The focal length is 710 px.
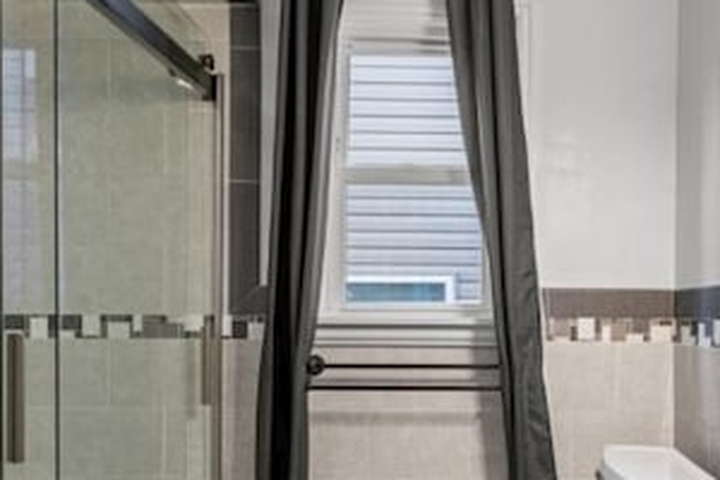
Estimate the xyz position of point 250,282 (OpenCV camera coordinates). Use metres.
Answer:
(-0.32, 0.14, 2.27)

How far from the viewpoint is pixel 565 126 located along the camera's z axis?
2.20 m

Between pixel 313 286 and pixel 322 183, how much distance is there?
300mm

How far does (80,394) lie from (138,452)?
0.28 m

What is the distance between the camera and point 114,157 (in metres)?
1.90

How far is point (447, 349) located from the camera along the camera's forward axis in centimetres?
215

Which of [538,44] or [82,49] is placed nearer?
[82,49]

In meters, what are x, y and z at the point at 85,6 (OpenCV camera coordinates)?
(-0.59, -0.51, 1.79)

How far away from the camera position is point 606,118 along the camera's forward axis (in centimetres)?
218

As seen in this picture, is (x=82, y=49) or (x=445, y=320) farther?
(x=445, y=320)

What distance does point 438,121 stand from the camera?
2280mm

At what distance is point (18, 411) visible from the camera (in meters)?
1.56

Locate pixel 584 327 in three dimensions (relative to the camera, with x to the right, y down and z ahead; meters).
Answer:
(0.71, 0.27, 2.12)

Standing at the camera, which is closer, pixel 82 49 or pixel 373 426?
pixel 82 49

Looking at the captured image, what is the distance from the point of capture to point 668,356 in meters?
2.06

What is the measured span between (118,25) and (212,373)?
973mm

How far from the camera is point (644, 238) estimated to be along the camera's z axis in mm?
2133

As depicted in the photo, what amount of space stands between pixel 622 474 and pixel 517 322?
1.89ft

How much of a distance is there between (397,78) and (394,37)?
0.40 ft

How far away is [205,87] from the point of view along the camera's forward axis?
228 centimetres

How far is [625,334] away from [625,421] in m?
0.27
